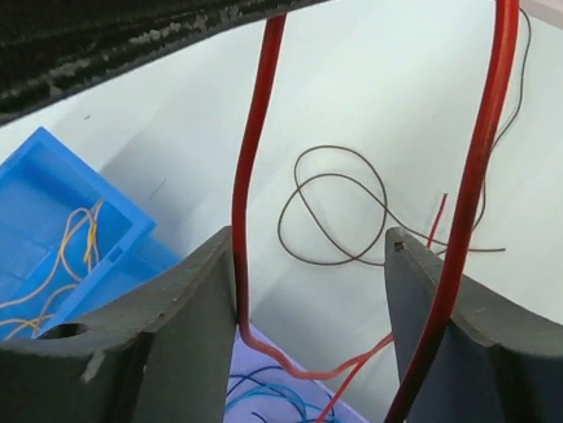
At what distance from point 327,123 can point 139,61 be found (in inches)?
17.88

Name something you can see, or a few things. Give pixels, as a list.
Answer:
- red cable (494, 61)

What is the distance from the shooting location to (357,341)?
0.425m

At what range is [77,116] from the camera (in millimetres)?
590

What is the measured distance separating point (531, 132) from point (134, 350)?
475mm

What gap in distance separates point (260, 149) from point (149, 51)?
0.452 metres

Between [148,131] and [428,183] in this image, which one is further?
[148,131]

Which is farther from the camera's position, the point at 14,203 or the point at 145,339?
the point at 14,203

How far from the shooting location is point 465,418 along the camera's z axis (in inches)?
2.84

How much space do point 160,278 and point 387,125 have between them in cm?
42.2

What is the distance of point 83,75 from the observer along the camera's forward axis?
0.064 meters

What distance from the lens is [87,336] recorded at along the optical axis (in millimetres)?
75

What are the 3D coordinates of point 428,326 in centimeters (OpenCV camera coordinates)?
(2.6, 2.0, 8.9)

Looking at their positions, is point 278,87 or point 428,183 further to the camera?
point 278,87

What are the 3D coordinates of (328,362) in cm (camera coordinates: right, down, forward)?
(4.0, 12.4, 42.5)

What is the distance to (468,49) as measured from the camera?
508 millimetres

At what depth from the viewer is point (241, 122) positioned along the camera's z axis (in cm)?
53.6

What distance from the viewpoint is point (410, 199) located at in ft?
1.514
